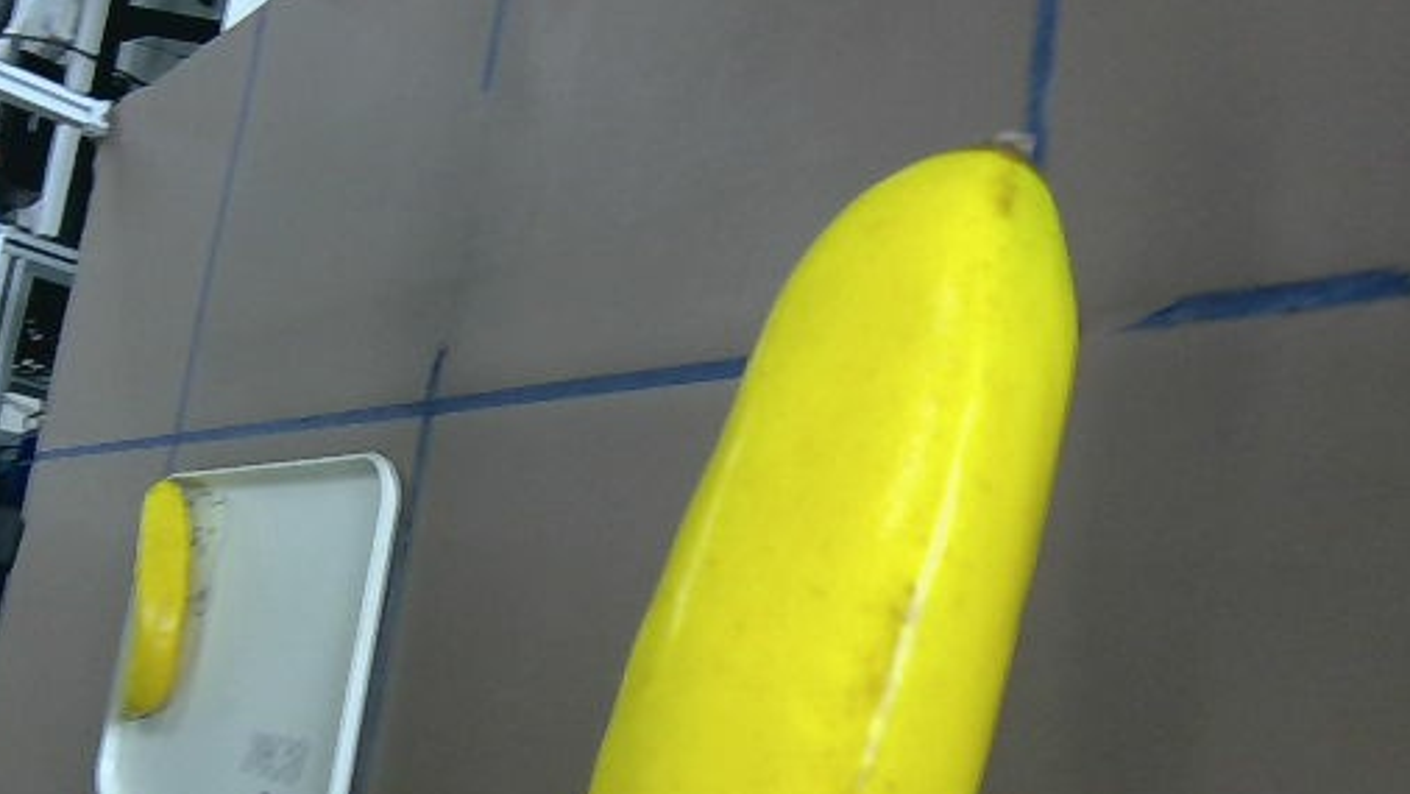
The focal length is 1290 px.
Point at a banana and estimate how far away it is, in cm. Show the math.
Pixel: (792, 761)
Endpoints: (639, 636), (993, 722)
Size in the image = sqrt((993 - 639)^2 + (722 - 636)^2) = 364 px
Actual size ≈ 4.0 cm
Depth = focal length * actual size / size in the image = 1290 * 4.0 / 364 = 14.2 cm
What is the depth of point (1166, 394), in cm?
42.3
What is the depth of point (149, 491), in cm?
103.1
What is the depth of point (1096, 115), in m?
0.467
